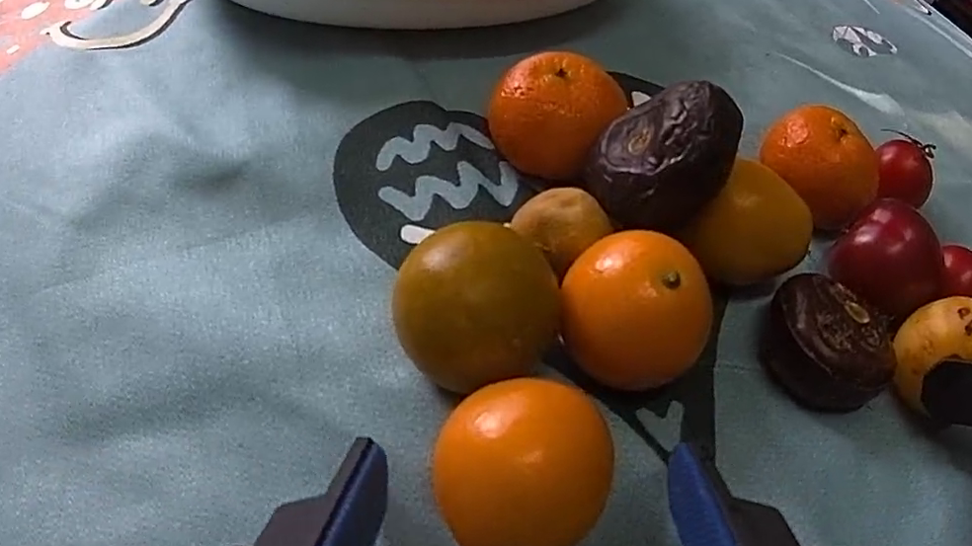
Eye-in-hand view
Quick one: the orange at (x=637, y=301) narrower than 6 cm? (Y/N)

Y

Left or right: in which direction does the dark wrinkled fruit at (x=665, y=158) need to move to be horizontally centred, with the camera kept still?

left

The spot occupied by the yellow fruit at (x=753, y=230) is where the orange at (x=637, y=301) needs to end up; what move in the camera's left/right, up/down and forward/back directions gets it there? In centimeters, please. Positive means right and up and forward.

[+3.9, +1.9, +3.1]

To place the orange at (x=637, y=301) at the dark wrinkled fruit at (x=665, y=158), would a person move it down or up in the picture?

up

